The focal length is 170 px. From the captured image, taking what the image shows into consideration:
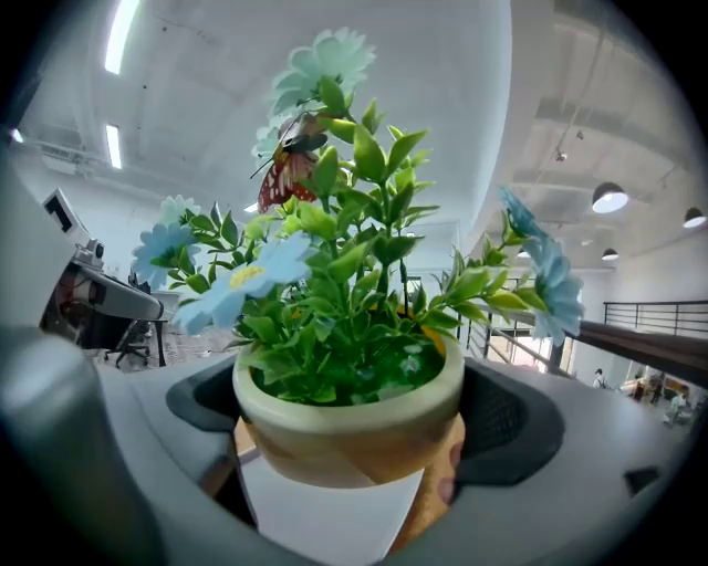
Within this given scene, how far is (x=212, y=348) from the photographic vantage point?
2.206 meters

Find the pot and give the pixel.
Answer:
(347, 409)
